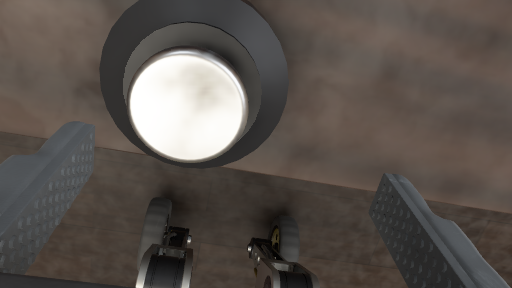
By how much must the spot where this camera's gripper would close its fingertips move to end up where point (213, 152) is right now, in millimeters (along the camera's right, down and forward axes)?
(-16, -6, 47)

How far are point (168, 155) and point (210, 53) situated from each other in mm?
56

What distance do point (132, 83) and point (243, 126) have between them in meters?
0.057

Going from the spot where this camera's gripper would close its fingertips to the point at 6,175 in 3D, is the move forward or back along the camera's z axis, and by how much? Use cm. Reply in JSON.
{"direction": "back", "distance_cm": 5.1}

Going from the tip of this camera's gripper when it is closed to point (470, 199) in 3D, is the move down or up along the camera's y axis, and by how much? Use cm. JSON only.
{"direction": "down", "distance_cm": 3.4}

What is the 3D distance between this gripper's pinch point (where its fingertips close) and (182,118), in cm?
5.5

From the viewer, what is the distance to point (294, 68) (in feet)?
0.862

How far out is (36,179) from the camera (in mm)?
104

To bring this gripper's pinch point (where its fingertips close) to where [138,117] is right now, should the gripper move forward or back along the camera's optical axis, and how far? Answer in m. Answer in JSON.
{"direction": "forward", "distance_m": 0.038}

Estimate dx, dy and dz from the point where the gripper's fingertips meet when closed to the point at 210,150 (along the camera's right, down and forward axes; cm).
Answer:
(-1.8, -0.8, 4.7)

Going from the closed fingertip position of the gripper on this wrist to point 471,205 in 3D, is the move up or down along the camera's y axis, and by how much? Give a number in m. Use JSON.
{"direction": "down", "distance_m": 0.039}

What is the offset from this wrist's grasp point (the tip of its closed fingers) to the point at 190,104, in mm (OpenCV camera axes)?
(-26, -30, 36)

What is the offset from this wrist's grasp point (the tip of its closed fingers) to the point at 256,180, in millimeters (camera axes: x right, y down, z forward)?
(7, 97, 998)

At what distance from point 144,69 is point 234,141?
0.182ft

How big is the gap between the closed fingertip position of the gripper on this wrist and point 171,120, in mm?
58

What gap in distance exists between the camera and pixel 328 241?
125.8cm

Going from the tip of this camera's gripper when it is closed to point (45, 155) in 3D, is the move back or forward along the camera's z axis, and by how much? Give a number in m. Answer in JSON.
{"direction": "back", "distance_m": 0.039}

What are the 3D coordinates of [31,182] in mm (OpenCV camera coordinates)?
(-59, 10, 102)

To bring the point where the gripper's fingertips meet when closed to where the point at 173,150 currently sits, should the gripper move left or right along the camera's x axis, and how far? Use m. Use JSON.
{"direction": "left", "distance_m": 0.036}

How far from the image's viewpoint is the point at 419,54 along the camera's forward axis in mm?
263
